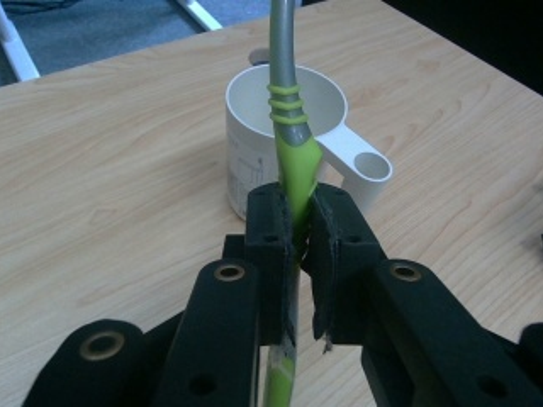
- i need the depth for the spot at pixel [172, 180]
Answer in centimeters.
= 30
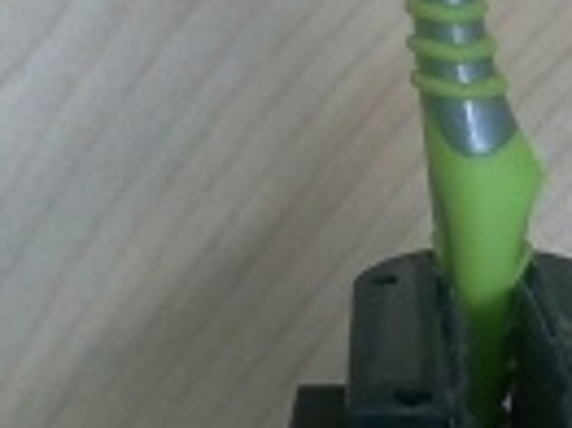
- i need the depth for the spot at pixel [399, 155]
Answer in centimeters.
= 14
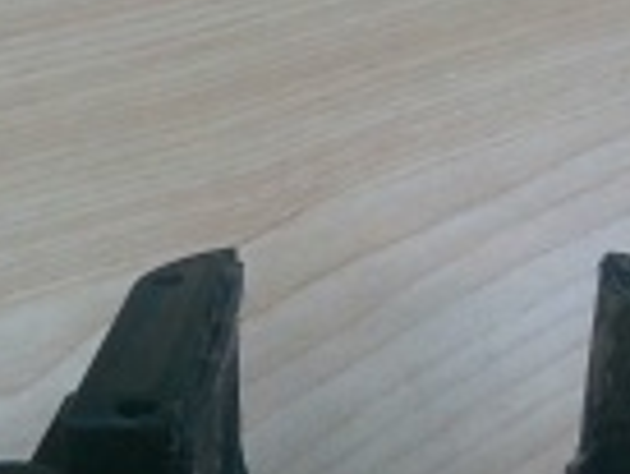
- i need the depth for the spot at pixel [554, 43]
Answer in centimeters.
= 21
